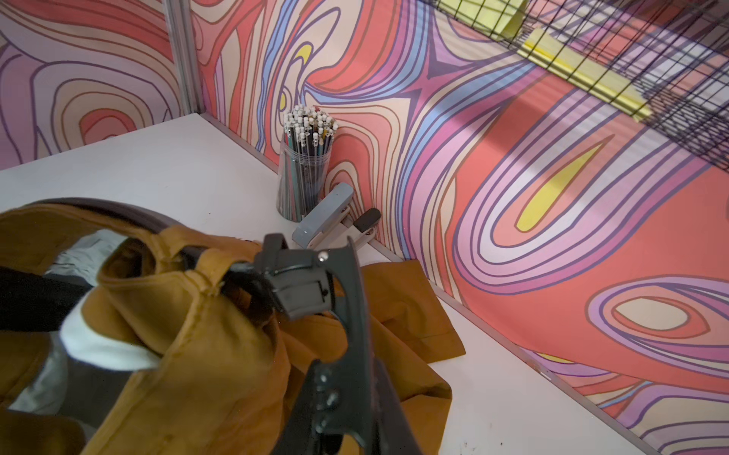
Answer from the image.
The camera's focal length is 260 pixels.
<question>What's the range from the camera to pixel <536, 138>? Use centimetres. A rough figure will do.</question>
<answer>34 centimetres</answer>
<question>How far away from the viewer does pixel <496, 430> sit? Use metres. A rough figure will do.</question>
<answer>0.38 metres</answer>
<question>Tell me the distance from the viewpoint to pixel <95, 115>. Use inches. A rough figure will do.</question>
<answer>20 inches</answer>
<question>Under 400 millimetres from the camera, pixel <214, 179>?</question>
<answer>Nope</answer>
